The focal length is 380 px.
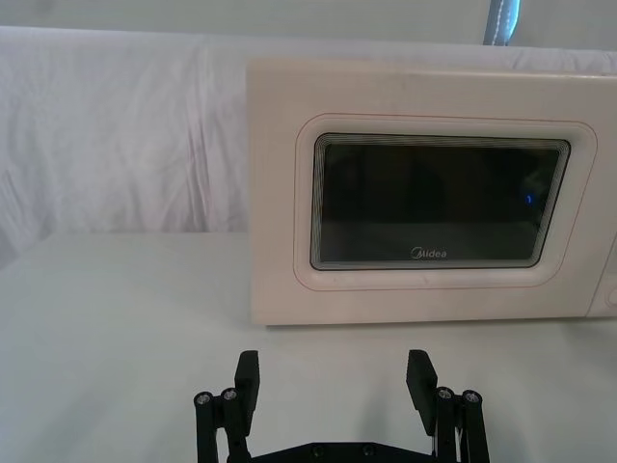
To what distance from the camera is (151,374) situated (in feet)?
1.098

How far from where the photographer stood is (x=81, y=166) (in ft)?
2.075

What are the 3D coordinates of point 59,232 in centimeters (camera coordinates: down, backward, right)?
(0.1, -65.7, -43.7)

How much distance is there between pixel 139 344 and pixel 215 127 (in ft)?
1.266

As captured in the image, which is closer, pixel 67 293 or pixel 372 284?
pixel 372 284

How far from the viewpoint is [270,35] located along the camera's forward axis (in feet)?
2.717

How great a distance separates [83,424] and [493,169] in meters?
0.392

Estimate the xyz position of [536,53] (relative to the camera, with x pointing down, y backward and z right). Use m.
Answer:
(-0.307, -0.650, 0.387)

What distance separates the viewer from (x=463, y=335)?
38.5 centimetres

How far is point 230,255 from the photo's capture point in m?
0.553

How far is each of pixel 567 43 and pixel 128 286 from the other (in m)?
1.054

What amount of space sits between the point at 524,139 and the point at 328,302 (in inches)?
8.87

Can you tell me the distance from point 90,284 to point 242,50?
1.345 ft

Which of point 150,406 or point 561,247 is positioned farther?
point 561,247

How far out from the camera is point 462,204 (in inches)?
13.64

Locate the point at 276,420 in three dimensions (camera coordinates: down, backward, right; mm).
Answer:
(144, -291, -27)

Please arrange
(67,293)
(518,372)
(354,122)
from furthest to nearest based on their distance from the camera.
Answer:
(67,293), (518,372), (354,122)

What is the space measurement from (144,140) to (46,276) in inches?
10.26

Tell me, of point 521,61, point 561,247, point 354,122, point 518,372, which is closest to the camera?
point 354,122

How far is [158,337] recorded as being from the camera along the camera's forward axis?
382mm

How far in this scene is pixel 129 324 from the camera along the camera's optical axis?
0.401 metres

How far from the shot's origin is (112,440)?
0.276 m
